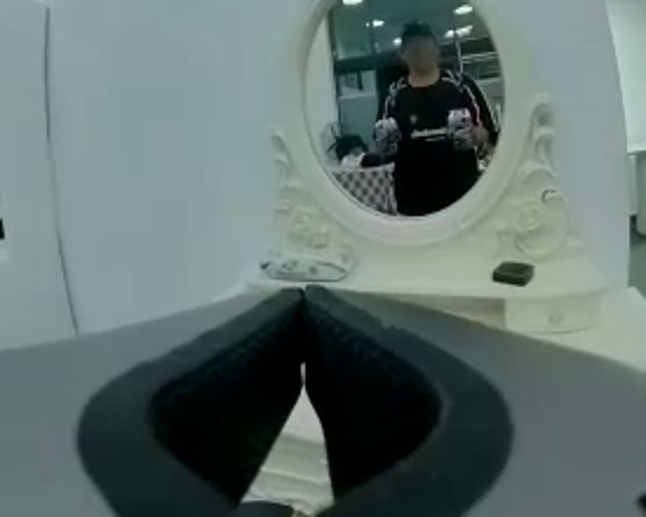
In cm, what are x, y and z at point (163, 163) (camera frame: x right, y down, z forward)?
(-50.5, -27.4, 103.0)

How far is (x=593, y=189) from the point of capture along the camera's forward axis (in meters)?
0.62

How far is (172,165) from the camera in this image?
40.02 inches

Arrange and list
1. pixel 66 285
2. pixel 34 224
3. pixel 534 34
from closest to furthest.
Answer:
pixel 534 34
pixel 34 224
pixel 66 285

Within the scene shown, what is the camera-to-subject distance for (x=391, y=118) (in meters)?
0.75

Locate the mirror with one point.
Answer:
(419, 121)

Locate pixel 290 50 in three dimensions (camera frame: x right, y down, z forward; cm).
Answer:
(-7.5, -47.3, 71.8)

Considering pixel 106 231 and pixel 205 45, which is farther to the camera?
pixel 106 231

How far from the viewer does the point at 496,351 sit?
0.275ft

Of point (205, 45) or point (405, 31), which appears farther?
point (205, 45)

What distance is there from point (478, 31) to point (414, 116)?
9.12 inches

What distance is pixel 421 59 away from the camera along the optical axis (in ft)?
2.22

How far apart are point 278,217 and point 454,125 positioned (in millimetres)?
469

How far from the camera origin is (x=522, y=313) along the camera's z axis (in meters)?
0.62

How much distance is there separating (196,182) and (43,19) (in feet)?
4.00

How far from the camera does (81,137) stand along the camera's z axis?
118.7cm

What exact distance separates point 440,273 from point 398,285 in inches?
3.71

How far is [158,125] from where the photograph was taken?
0.99 m
